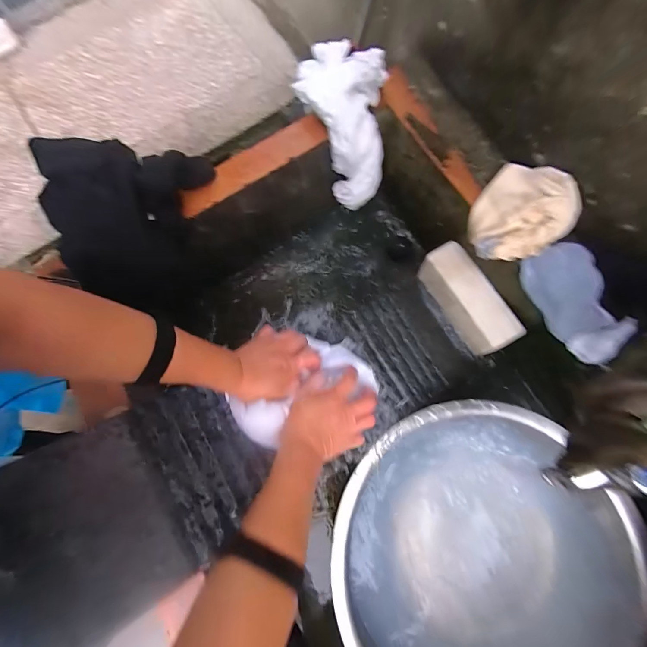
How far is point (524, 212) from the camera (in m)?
0.436
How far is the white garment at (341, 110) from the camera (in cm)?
56.0
